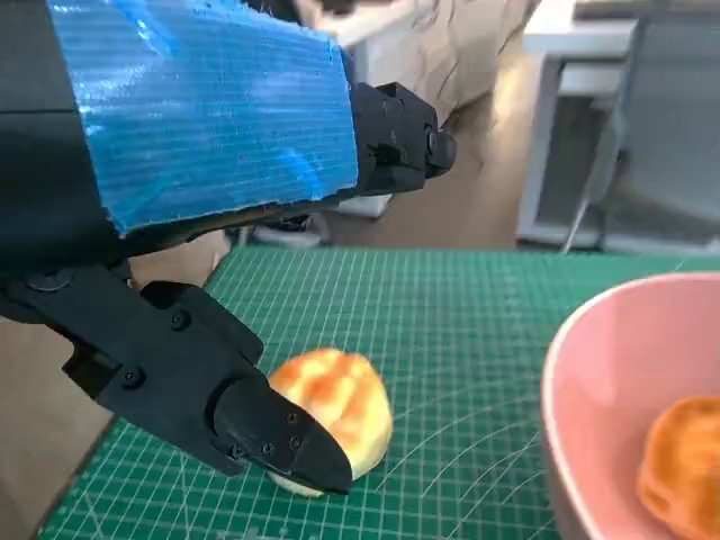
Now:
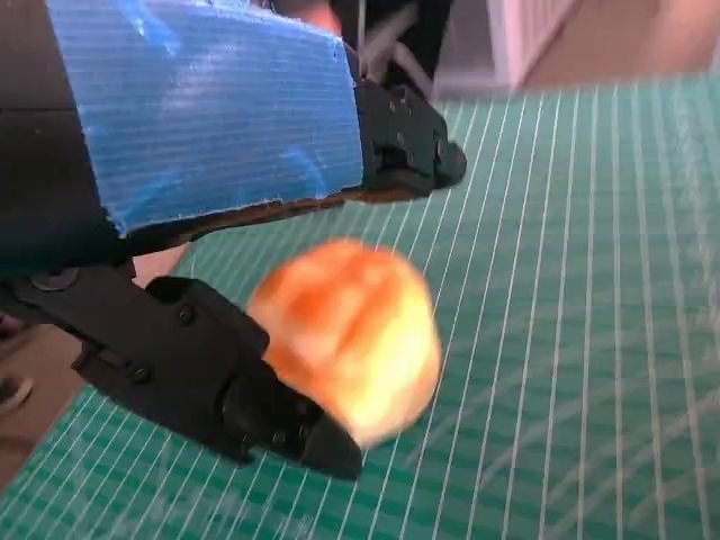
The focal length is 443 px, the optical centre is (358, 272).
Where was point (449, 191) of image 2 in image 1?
[376, 316]
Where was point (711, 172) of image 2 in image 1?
[526, 314]
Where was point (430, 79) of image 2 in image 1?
hidden
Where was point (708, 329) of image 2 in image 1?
[531, 403]
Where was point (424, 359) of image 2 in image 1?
[386, 422]
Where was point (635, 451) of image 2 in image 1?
[502, 472]
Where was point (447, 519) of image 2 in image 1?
[405, 523]
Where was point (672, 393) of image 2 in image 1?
[517, 439]
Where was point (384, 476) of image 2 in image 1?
[362, 499]
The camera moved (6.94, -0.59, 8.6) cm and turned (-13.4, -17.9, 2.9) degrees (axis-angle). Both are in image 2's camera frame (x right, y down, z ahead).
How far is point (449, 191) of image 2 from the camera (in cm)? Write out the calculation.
Same point in image 1: (376, 316)
Lens distortion: small
With the camera's turn undone = (376, 316) rotated by (13.4, 17.9, -2.9) degrees = (522, 206)
Disparity in x = 522 − 449 = 73 px
Pixels from centre = 522 − 358 = 164 px
Depth = (focal length × move right − pixels from centre × move ahead) / disparity = (443 × 6.94 − 164 × 8.6) / 73 = (3074.42 − 1410.4) / 73 = 1664.02 / 73 = 22.8 cm
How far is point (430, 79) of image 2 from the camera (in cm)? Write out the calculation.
Same point in image 1: hidden, so can't triangulate
Estimated depth ≈ 153.4 cm
